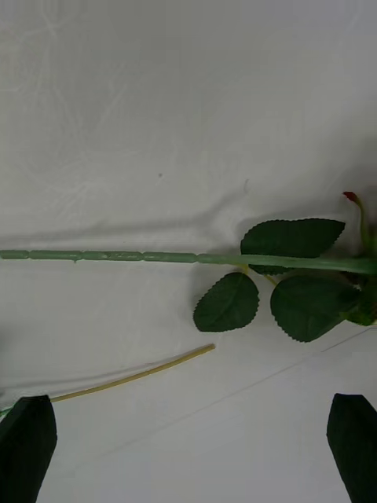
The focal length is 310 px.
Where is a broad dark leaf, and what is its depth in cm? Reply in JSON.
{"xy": [232, 301], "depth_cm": 17.6}
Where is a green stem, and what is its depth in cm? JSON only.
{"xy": [361, 266], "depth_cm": 15.8}
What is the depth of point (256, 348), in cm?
21.5
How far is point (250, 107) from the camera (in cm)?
15.0
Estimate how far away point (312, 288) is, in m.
0.167
